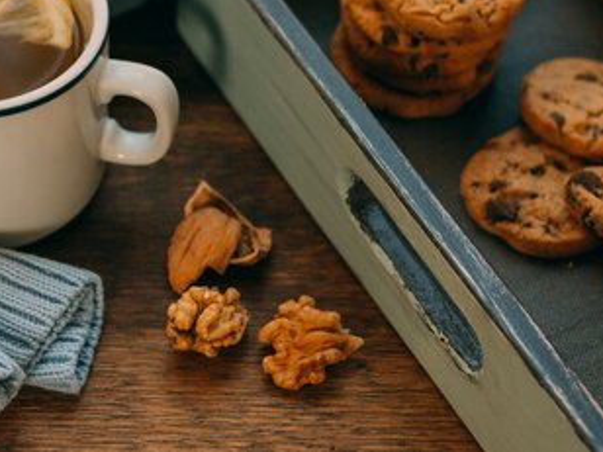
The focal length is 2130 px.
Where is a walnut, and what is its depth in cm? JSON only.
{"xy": [212, 239], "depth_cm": 69.0}
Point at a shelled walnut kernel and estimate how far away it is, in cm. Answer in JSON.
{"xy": [304, 343], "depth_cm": 66.6}
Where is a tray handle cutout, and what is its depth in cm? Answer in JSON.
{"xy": [416, 278], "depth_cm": 66.6}
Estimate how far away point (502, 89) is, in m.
0.742
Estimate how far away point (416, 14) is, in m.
0.687
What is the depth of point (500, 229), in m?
0.687
